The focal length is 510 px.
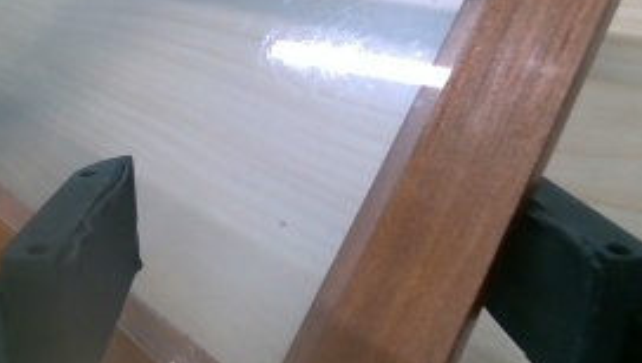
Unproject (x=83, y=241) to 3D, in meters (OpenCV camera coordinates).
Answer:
(-0.035, 0.009, 0.072)

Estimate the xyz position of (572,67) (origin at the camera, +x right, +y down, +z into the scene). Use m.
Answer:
(0.036, -0.017, 0.079)

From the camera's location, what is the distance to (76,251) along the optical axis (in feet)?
0.230

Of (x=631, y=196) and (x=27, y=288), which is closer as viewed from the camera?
(x=27, y=288)

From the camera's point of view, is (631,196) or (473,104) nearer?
(473,104)

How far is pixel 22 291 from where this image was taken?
65mm

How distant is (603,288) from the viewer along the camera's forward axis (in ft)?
0.231

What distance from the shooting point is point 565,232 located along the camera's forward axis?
0.075 metres

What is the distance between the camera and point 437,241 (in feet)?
0.255

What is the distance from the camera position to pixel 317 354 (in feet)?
0.255

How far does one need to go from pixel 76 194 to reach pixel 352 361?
2.03 inches

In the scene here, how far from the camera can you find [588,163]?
0.151 m

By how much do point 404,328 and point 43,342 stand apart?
5.1cm

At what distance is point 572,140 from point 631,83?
1.04 inches

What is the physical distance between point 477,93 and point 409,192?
1.9 cm

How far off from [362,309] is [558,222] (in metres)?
0.030

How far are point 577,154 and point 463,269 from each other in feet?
0.315

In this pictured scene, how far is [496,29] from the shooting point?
0.276 ft

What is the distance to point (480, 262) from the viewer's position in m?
0.075

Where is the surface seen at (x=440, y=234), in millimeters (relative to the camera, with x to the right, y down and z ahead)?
(17, 8, 78)
